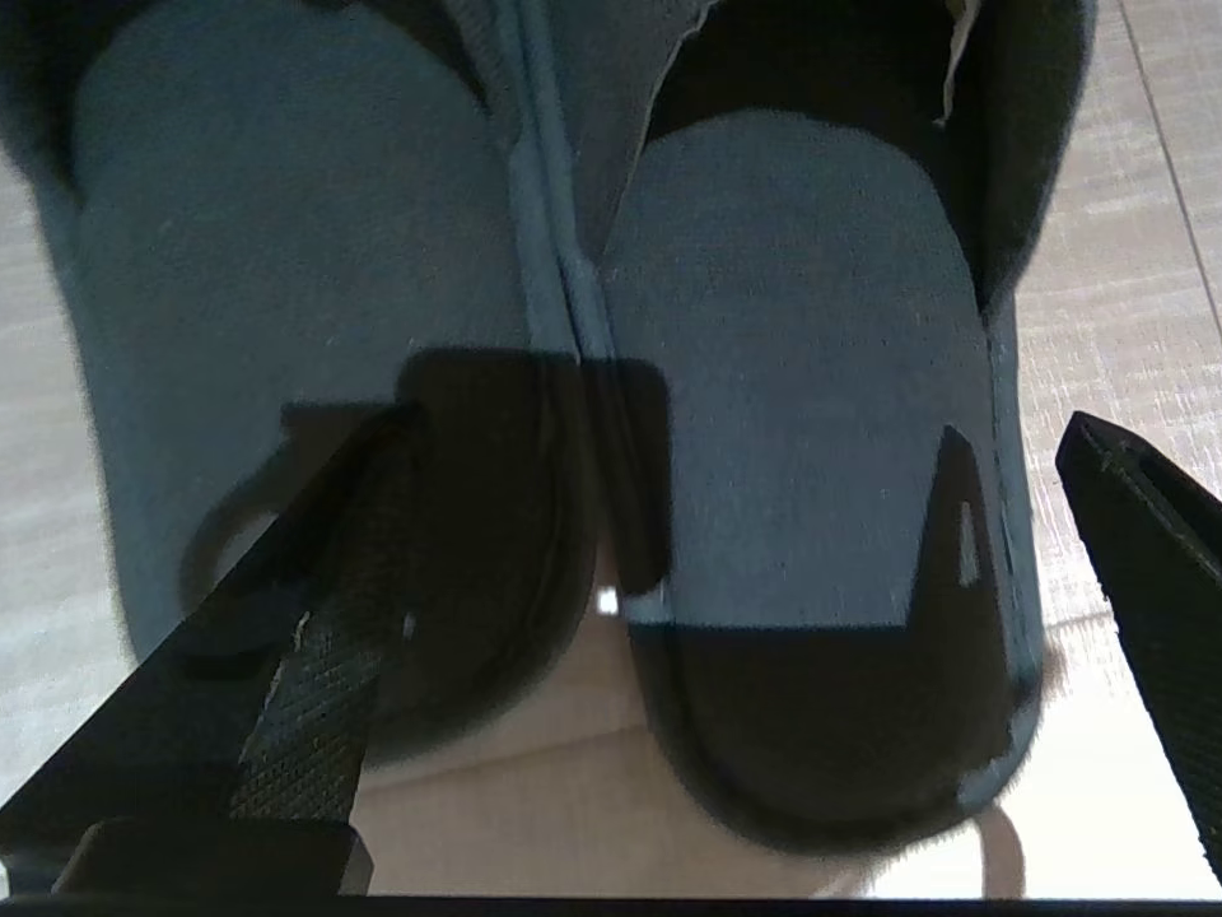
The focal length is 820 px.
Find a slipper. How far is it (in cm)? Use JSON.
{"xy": [259, 144], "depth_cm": 13.9}
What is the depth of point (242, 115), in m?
0.139
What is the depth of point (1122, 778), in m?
0.156
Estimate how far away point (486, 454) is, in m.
0.136
